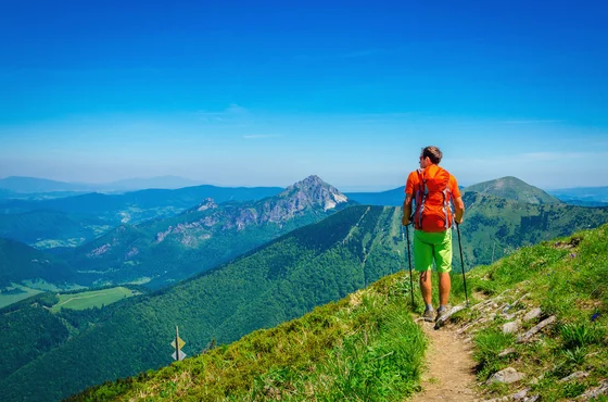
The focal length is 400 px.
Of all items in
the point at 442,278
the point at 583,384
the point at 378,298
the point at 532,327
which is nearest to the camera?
the point at 583,384

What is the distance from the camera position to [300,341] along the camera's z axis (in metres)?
10.3

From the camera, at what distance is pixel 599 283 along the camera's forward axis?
7.30m

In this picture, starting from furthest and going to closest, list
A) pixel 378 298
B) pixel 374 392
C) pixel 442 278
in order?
pixel 378 298 > pixel 442 278 > pixel 374 392

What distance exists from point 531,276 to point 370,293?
15.1ft

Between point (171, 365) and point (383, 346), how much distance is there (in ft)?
29.4

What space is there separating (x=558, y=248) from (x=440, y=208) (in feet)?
24.5

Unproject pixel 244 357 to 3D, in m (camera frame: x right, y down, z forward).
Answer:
(-1.61, 4.28, 10.92)

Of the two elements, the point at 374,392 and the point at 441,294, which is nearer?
the point at 374,392

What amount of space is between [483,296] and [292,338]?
18.6 feet

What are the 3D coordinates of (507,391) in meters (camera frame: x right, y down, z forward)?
(2.81, 2.63, 5.46)

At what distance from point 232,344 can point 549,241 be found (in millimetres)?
12607

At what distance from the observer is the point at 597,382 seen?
4640 millimetres

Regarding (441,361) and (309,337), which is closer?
(441,361)

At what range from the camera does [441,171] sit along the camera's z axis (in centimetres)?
962

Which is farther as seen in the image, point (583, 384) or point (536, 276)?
point (536, 276)

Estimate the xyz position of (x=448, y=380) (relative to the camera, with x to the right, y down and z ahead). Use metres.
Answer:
(2.41, 2.98, 6.60)

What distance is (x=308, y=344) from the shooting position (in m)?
9.47

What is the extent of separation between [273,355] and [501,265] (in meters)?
8.81

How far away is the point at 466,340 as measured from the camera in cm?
819

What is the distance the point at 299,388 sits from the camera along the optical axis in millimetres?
6951

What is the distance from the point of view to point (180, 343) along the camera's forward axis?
99.7 ft

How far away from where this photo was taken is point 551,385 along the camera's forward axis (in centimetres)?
500
